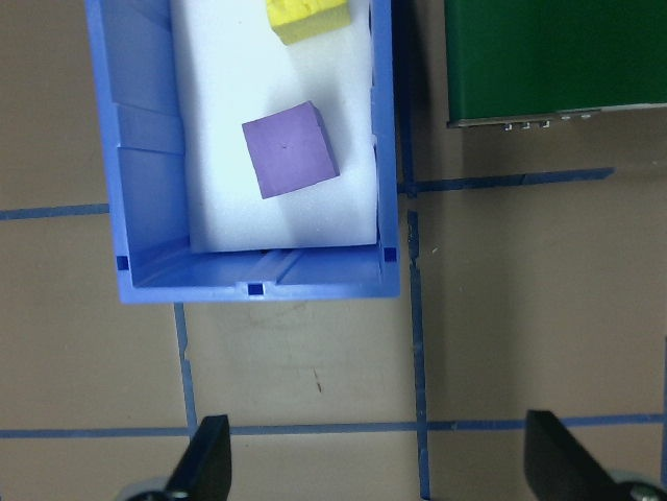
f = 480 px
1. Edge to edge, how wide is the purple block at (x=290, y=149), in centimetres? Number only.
6
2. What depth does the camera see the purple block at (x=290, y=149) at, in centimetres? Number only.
37
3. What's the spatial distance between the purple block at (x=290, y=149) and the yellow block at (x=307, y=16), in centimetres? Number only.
10
